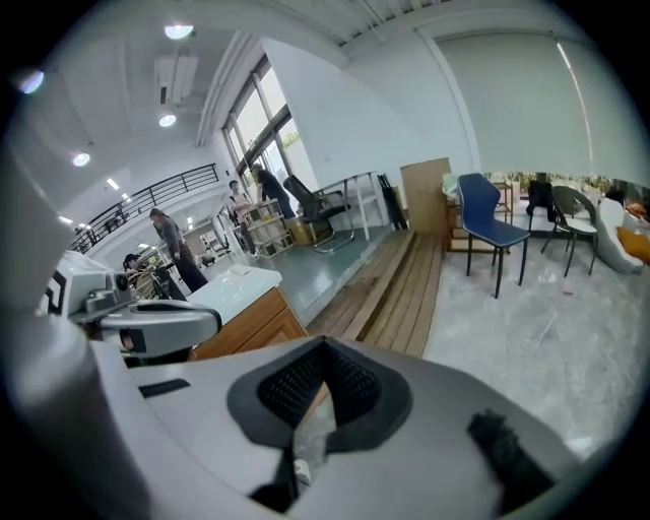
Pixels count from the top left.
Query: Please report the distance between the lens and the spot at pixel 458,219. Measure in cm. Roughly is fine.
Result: ~145 centimetres
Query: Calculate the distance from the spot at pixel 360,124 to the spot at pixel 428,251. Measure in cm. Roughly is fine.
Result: ~184 centimetres
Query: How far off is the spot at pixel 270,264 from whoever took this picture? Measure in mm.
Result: ~2147 millimetres
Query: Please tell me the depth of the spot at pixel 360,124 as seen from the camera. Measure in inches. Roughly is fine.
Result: ~63 inches
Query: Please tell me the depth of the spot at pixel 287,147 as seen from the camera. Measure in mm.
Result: ~2823 millimetres
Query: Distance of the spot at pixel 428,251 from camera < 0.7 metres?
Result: No
